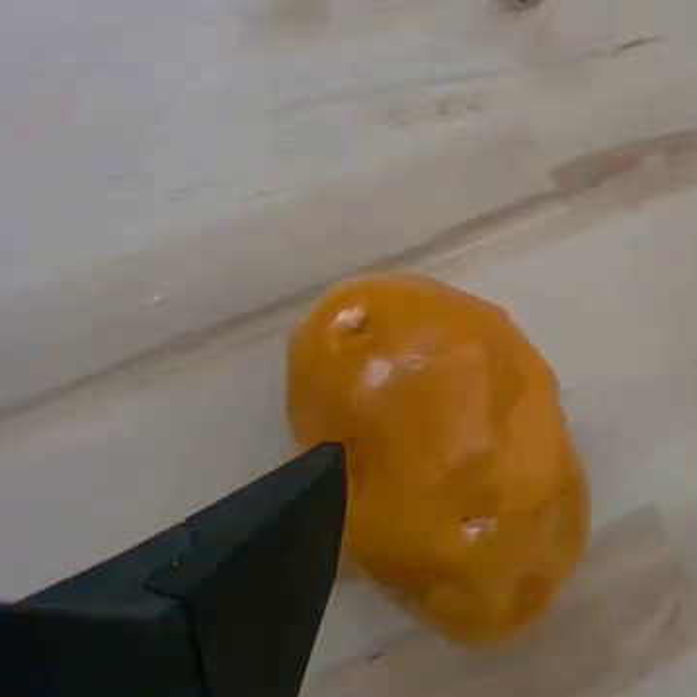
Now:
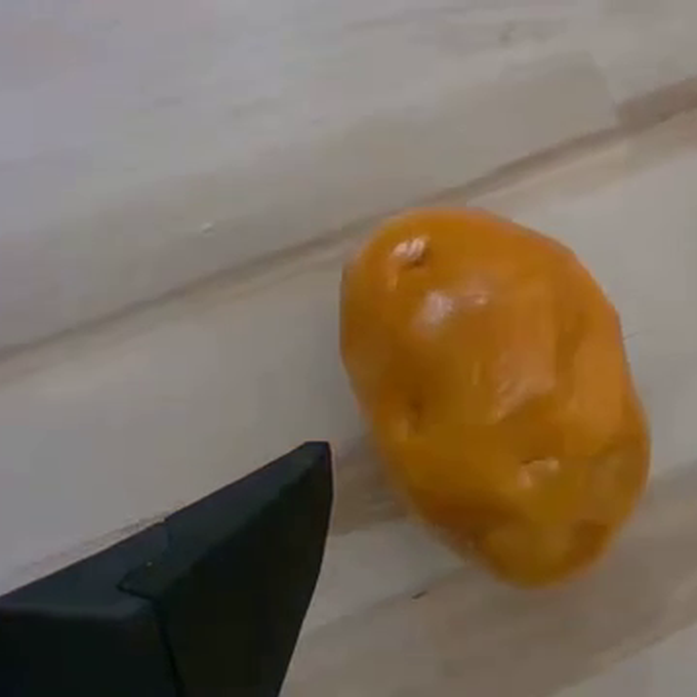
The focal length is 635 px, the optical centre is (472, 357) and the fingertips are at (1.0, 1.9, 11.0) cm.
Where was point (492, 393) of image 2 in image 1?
[430, 453]
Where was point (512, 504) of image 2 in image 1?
[454, 562]
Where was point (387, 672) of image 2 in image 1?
out of view
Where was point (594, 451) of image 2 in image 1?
[532, 507]
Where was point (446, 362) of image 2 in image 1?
[387, 424]
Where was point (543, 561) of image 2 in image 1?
[490, 617]
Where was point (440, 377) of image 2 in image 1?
[381, 440]
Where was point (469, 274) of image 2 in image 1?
[406, 339]
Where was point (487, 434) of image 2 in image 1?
[427, 494]
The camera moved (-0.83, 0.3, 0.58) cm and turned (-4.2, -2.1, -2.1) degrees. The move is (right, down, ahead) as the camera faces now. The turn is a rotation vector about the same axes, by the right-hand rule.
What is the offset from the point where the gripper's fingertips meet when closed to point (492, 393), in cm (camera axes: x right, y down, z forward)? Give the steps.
In image 1: (430, 453)
Lens distortion: small
Corrected for the turn = (430, 453) rotated by (4.2, 2.1, 2.1) degrees = (451, 405)
Disparity in x = 451 − 492 = -41 px
Pixels from centre = 451 − 472 = -21 px
Depth = (focal length × move right − pixels from centre × move ahead) ÷ disparity = (635 × (-0.83) − (-21) × 0.58) ÷ (-41) = (-527.05 − (-12.18)) ÷ (-41) = -514.87 ÷ (-41) = 12.6 cm
Right of the camera = (x − centre x) × depth ÷ focal length = (492 − 472) × 12.6 ÷ 635 = 0.4 cm
Down from the camera = (y − centre y) × depth ÷ focal length = (393 − 357) × 12.6 ÷ 635 = 0.7 cm
Offset = (right, down, depth) − fingertips = (0.4, 0.7, 12.6) − (1.0, 1.9, 11.0) = (-0.6, -1.2, 1.6) cm
Would closing now pinch that exact spot? no
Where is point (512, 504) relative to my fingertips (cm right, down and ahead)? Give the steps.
In image 1: (454, 562)
Lens distortion: small
Corrected for the turn = (454, 562) rotated by (4.2, 2.1, 2.1) degrees = (471, 511)
Disparity in x = 471 − 512 = -41 px
Pixels from centre = 471 − 472 = -1 px
Depth = (focal length × move right − pixels from centre × move ahead) ÷ disparity = (635 × (-0.83) − (-1) × 0.58) ÷ (-41) = (-527.05 − (-0.58)) ÷ (-41) = -526.47 ÷ (-41) = 12.8 cm
Right of the camera = (x − centre x) × depth ÷ focal length = (512 − 472) × 12.8 ÷ 635 = 0.8 cm
Down from the camera = (y − centre y) × depth ÷ focal length = (504 − 357) × 12.8 ÷ 635 = 3.0 cm
Offset = (right, down, depth) − fingertips = (0.8, 3.0, 12.8) − (1.0, 1.9, 11.0) = (-0.2, 1.1, 1.8) cm
Would closing now pinch that exact spot? maybe
